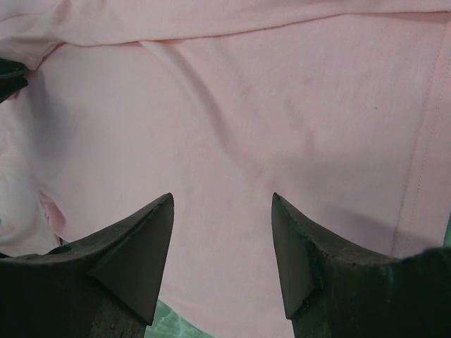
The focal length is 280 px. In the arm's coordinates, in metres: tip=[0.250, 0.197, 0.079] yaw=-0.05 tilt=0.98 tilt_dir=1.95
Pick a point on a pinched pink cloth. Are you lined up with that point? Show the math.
Pinched pink cloth: pixel (221, 103)
Going straight down, the gripper lands at: (272, 190)
Gap right in the image ~ -0.043 m
Gap up in the image ~ 0.069 m
Image right, in the arm's axes = (cos(yaw), sin(yaw)) = (cos(-0.05), sin(-0.05)) = (0.999, -0.050)
Image up, in the arm's axes = (-sin(yaw), cos(yaw)) = (0.050, 0.999)
Move = gap right * image right + gap up * image up = -0.043 * (0.999, -0.050) + 0.069 * (0.050, 0.999) = (-0.040, 0.071) m
New position = tip + move = (0.250, 0.197) + (-0.040, 0.071) = (0.210, 0.268) m
Length of the move = sqrt((-0.040)**2 + 0.071**2) = 0.081 m
Lined up (within 0.02 m)? 0.081 >= 0.02, so no
